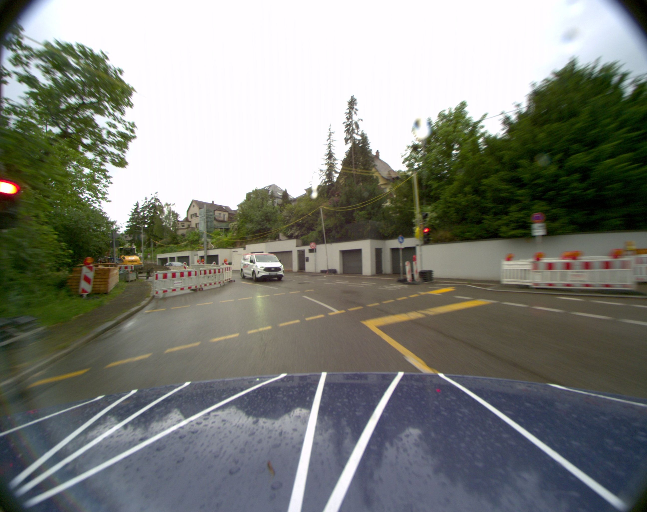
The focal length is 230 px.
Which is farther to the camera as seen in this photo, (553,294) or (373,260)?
(373,260)

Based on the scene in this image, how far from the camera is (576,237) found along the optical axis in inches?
369

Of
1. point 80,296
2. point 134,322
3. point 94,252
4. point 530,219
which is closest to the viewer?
point 134,322

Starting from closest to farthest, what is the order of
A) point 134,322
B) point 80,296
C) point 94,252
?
point 134,322
point 80,296
point 94,252

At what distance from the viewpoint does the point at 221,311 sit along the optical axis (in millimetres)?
7306

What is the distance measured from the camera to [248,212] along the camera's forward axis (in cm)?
4274

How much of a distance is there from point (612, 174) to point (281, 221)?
28.8 meters

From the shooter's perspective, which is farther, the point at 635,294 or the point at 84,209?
the point at 84,209

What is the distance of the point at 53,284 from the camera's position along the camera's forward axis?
818cm

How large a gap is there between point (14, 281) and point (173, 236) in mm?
57075

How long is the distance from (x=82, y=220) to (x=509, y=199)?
21.1 m

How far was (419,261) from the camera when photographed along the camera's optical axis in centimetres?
1429

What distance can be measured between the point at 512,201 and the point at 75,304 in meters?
17.5

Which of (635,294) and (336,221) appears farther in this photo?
(336,221)

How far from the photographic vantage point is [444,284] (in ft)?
39.2

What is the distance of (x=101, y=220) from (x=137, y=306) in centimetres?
971

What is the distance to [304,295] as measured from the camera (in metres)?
9.88

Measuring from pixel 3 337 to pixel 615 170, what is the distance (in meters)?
16.4

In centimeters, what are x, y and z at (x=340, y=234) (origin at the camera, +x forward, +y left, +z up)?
(2000, -137, 212)

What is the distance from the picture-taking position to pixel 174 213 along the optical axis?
2202 inches

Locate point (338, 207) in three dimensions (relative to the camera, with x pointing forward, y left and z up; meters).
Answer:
(19.83, -1.22, 4.41)

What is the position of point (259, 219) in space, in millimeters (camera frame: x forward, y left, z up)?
(38596, 11083, 6596)

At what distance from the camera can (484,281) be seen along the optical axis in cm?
1167
